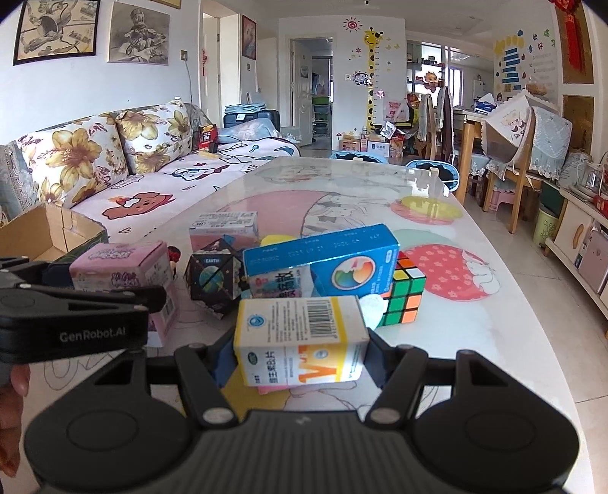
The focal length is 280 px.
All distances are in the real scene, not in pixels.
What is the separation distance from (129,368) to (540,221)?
189.4 cm

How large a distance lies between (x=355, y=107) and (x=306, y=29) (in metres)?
1.406

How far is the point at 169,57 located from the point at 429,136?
213.1 cm

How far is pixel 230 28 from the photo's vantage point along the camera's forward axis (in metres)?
2.041

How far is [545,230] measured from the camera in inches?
47.15

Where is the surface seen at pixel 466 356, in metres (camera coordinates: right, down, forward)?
(0.054, 0.029, 0.078)

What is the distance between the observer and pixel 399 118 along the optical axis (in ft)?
10.751

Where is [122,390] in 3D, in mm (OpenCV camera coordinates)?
(-46, 31, 57)

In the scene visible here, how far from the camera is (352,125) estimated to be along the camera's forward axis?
3.575m

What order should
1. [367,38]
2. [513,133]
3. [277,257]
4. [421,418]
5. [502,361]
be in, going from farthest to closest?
[367,38] > [513,133] > [502,361] > [277,257] > [421,418]

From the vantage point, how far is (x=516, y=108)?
108.9 centimetres

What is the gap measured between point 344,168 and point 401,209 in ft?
1.148

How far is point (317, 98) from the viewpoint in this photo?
4.345 metres

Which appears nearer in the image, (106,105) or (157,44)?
(106,105)

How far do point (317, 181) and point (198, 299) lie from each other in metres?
0.497

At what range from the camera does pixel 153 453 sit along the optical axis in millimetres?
40

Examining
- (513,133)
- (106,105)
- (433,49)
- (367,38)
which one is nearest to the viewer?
(106,105)

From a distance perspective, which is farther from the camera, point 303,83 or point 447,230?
point 303,83

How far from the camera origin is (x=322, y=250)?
165mm

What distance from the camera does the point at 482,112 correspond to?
1351 millimetres

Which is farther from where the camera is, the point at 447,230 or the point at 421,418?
the point at 447,230

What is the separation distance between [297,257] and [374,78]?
159.22 inches

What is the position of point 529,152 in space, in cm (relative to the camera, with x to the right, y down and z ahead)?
(129.6, -65.1, 112.9)
